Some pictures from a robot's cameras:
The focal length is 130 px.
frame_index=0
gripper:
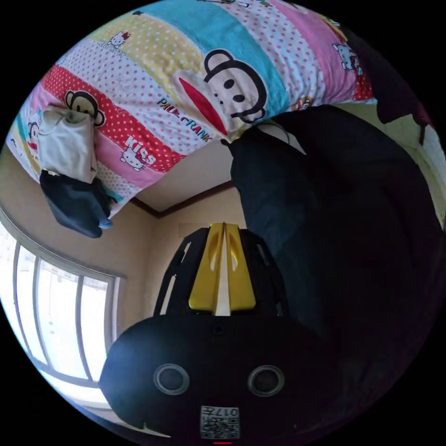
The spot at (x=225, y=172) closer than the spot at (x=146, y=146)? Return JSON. {"estimate": false}
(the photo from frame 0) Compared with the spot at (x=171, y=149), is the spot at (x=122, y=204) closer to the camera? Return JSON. {"estimate": false}
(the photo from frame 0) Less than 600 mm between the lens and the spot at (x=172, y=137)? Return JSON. {"estimate": true}
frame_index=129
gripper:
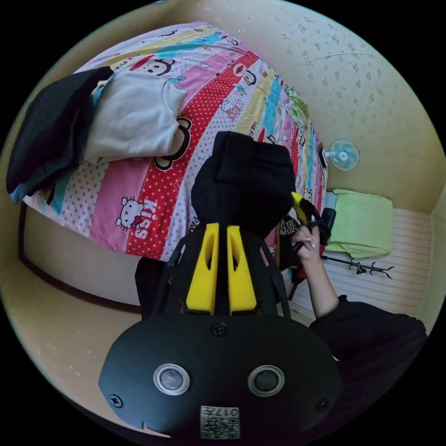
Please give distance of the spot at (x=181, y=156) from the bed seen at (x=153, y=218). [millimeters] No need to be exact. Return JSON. {"estimate_mm": 203}
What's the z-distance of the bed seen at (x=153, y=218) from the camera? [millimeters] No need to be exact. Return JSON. {"estimate_mm": 331}
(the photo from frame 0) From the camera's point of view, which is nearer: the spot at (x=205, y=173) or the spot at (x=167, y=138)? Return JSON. {"estimate": "spot at (x=167, y=138)"}
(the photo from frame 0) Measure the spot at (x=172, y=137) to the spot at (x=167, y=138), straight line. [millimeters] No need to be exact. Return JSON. {"estimate_mm": 16}
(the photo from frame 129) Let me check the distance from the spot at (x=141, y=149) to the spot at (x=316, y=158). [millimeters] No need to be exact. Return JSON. {"estimate_mm": 1438}
